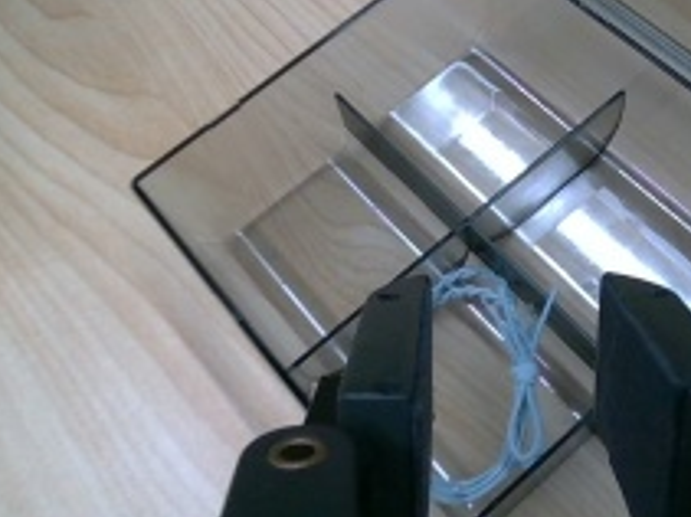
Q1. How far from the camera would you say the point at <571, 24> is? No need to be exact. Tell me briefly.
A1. Its depth is about 0.23 meters.

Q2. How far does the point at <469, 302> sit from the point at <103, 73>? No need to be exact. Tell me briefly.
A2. 0.17 meters or so.

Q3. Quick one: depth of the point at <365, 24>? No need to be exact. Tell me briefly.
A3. Roughly 0.20 meters.

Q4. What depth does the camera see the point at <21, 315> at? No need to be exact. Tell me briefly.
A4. It's 0.24 meters away.

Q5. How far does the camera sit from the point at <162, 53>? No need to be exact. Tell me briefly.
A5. Approximately 0.28 meters.

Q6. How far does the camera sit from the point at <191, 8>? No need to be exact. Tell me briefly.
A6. The point at <191, 8> sits about 0.28 meters away.

